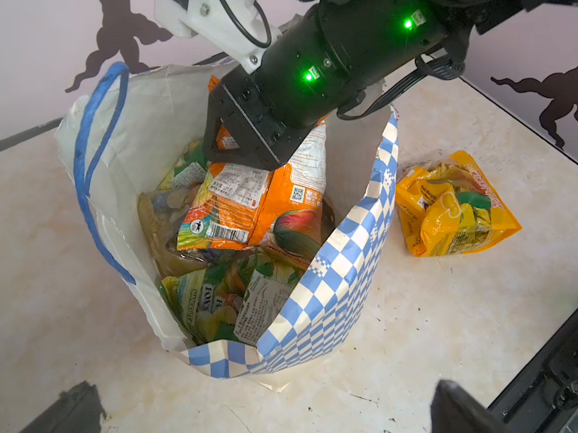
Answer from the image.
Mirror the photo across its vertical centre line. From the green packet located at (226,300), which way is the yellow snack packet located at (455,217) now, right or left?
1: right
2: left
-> 2
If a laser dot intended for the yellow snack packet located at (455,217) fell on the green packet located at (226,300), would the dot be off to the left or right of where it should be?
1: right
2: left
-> 2
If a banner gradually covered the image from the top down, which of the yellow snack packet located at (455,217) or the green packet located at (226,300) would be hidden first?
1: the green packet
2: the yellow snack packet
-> 2
